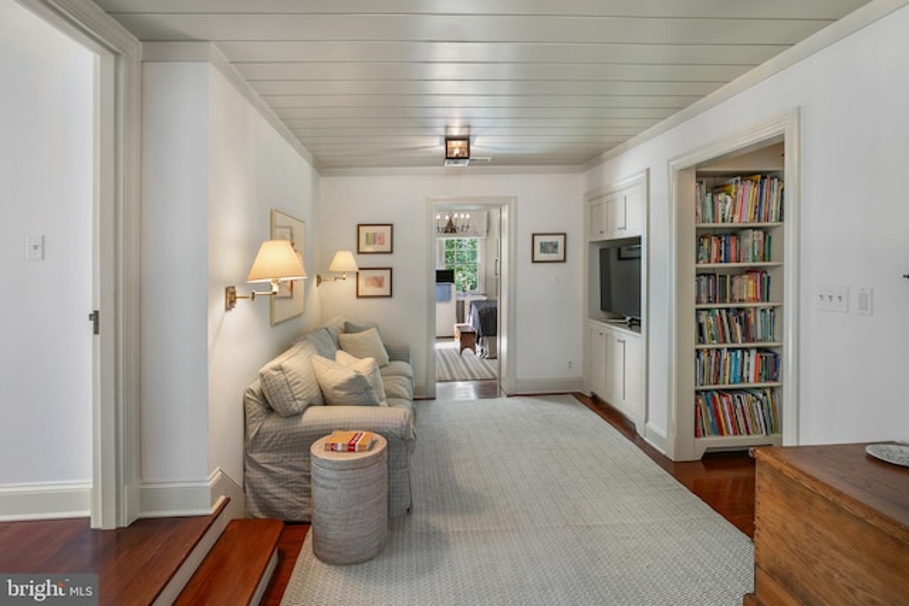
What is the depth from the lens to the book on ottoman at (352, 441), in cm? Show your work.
Edge pixels: (325, 442), (373, 441)
Actual size across the view ≈ 23.9 cm
Apparent size = √((373 - 325)² + (442 - 441)²) = 48 px
Focal length ≈ 450 px
Depth = focal length · actual size / apparent size = 450 · 23.9 / 48 = 224.1 cm
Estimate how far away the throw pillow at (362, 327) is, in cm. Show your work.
Edge pixels: (343, 326), (379, 329)
Actual size across the view ≈ 35.5 cm
Apparent size = √((379 - 343)² + (329 - 326)²) = 36 px
Depth = focal length · actual size / apparent size = 450 · 35.5 / 36 = 443.8 cm
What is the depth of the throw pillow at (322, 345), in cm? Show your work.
Edge pixels: (309, 332), (333, 358)
Actual size across the view ≈ 27.7 cm
Apparent size = √((333 - 309)² + (358 - 332)²) = 35 px
Depth = focal length · actual size / apparent size = 450 · 27.7 / 35 = 356.1 cm
